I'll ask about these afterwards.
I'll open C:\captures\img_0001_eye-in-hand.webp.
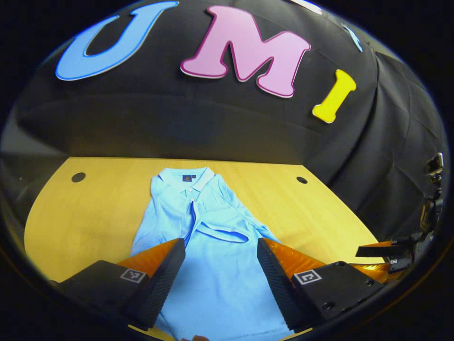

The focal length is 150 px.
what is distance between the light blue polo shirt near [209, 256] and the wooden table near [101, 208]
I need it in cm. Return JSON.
{"answer_cm": 26.2}
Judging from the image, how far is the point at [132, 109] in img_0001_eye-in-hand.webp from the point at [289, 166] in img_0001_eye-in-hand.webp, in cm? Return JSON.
{"answer_cm": 64.4}
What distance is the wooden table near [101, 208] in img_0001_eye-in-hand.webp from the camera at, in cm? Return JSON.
{"answer_cm": 23.9}
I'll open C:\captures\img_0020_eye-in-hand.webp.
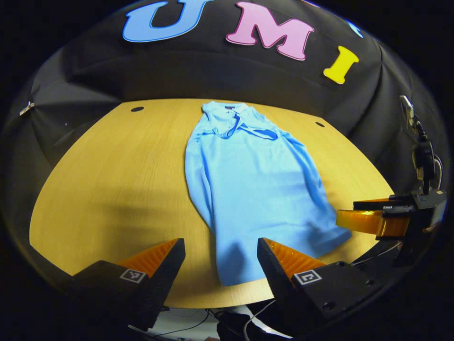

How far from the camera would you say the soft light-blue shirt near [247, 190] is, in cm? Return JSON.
{"answer_cm": 24.4}
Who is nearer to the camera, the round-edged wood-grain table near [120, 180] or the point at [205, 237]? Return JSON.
{"answer": "point at [205, 237]"}
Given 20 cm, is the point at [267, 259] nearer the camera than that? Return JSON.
{"answer": true}
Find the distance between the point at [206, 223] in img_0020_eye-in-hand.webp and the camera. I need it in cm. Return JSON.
{"answer_cm": 19.2}
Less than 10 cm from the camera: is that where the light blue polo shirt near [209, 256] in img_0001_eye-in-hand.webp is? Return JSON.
{"answer": false}
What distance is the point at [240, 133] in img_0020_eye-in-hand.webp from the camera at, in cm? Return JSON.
{"answer_cm": 37.8}
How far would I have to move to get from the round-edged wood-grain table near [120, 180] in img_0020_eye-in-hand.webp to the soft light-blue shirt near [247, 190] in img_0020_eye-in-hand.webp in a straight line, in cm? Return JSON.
{"answer_cm": 22.5}
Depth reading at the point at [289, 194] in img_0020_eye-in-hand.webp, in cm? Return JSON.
{"answer_cm": 24.9}
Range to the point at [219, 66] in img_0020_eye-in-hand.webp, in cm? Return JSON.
{"answer_cm": 45.4}
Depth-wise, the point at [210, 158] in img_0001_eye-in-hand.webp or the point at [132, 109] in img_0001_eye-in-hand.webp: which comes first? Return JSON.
{"answer": "point at [132, 109] in img_0001_eye-in-hand.webp"}
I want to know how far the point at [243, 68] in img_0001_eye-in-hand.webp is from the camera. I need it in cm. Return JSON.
{"answer_cm": 30.3}
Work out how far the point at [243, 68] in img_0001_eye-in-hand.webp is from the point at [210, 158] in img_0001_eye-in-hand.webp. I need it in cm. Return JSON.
{"answer_cm": 34.7}
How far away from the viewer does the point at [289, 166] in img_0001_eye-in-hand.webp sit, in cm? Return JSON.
{"answer_cm": 64.3}
